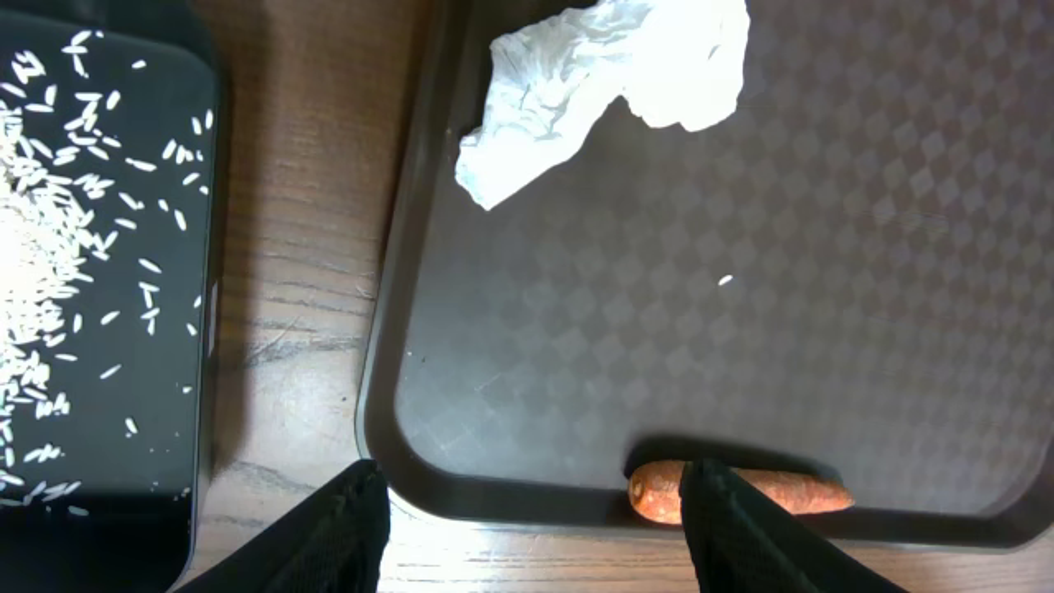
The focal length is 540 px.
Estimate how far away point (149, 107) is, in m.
0.172
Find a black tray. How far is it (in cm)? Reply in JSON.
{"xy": [572, 363], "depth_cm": 23.0}
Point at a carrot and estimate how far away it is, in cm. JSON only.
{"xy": [802, 493], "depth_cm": 25.4}
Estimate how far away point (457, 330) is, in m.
0.214
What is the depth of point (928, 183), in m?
0.259
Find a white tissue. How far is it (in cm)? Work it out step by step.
Pixel: (652, 51)
Endpoints: (481, 126), (747, 27)
Apparent span = √((747 - 481)² + (126 - 27)²) = 284 px
Actual span ≈ 9.6 cm
Distance from the camera = focal length · actual span / apparent span = 540 · 9.6 / 284 = 18.3 cm
